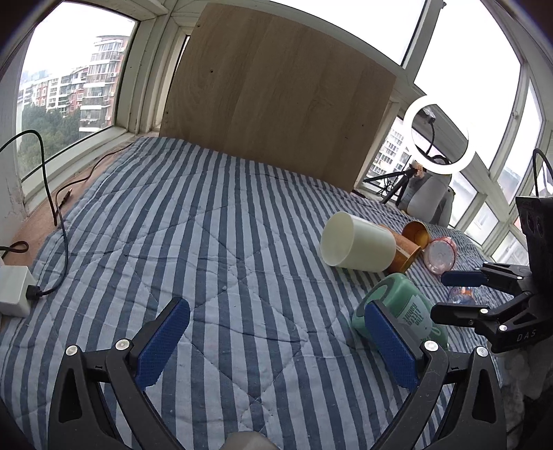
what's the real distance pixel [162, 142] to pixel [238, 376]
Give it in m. 0.465 metres.
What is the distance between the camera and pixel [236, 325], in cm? 17.3 centimetres.
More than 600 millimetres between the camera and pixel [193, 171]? No.
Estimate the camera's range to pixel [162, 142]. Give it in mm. 391 millimetres.
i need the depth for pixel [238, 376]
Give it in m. 0.138 metres.
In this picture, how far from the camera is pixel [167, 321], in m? 0.081 metres.
